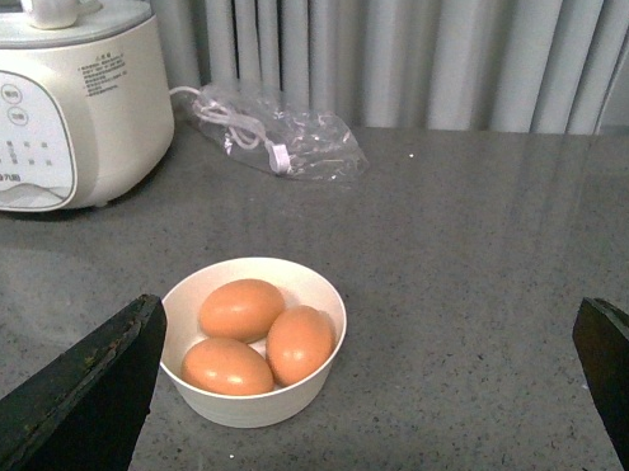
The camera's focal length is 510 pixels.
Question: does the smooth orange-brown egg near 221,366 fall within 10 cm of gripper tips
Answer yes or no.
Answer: no

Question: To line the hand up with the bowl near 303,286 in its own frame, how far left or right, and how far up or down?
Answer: 2.0 cm left / 16.0 cm down

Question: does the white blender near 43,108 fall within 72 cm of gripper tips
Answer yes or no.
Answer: yes

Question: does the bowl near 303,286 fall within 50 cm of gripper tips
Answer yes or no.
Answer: yes

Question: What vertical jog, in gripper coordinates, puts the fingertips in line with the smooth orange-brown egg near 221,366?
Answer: 15.5 cm down

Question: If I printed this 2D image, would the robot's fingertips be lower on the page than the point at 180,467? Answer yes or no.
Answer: no

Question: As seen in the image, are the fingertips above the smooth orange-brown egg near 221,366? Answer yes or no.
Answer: yes

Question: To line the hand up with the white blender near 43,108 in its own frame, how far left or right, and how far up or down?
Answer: 22.9 cm left / 6.9 cm down

